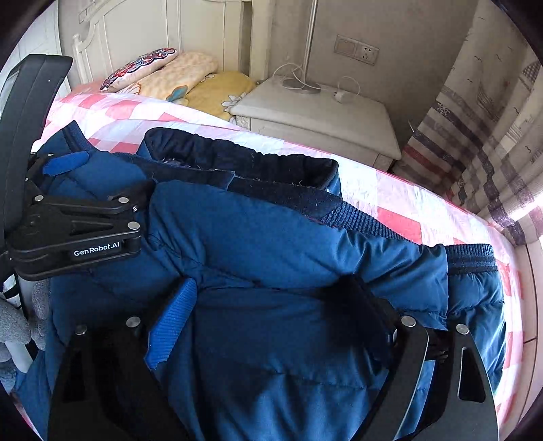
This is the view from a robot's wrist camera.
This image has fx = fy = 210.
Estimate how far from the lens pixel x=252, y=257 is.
That's 10.3 centimeters.
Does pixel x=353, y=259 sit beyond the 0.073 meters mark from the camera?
yes
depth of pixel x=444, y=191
Maybe 51.3 centimeters.
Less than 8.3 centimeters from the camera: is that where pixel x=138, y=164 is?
no
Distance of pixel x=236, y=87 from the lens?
Pixel x=236, y=87 sits about 63.8 centimeters away.
